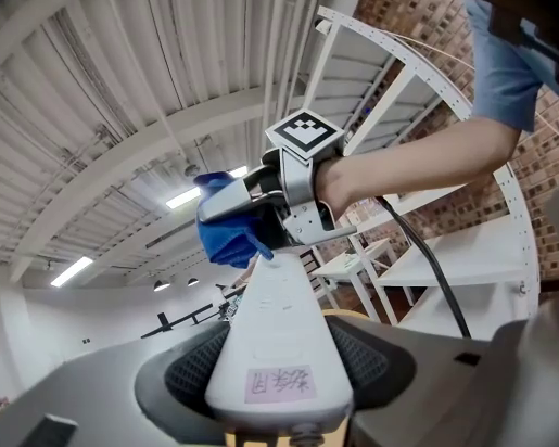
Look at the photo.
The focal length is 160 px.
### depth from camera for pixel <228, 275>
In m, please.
4.4 m

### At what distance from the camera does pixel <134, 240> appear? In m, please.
2.5 m

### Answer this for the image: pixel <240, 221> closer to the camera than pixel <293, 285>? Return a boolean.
False

